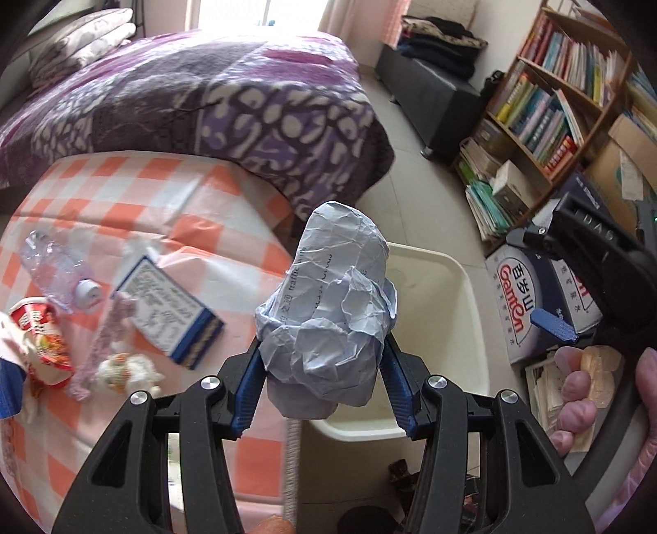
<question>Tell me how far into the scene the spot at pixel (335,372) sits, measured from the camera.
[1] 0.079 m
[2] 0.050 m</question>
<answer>[1] 0.079 m</answer>
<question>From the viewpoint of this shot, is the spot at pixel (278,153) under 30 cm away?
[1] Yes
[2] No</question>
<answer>[2] No</answer>
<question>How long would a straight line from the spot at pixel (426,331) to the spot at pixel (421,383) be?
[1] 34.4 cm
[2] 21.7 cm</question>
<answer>[1] 34.4 cm</answer>
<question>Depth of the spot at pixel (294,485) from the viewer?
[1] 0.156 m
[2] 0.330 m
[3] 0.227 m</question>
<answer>[1] 0.156 m</answer>
